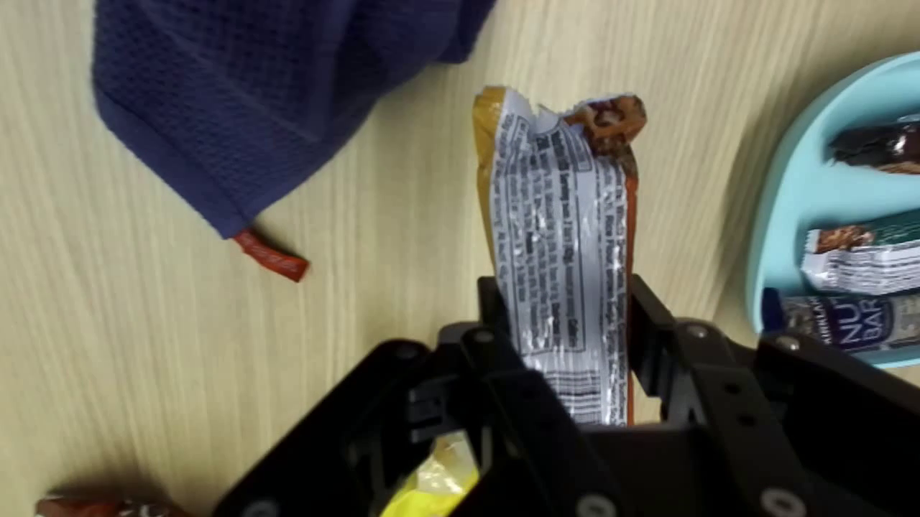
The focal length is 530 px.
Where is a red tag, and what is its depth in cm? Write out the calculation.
Position in the image: (277, 259)
Endpoints: (236, 236), (303, 274)
Span in the image = √((303 − 236)² + (274 − 236)²) = 77 px
Actual span ≈ 4.0 cm
Depth = focal length × actual span / span in the image = 530 × 4.0 / 77 = 27.5 cm
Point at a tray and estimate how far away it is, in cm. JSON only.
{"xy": [780, 194], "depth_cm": 26.7}
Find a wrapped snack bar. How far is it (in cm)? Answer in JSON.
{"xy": [560, 216], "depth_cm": 14.3}
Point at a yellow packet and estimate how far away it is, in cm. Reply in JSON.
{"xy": [431, 492], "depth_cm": 27.0}
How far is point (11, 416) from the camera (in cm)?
32.3
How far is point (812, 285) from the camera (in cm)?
31.1
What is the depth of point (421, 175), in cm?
27.5
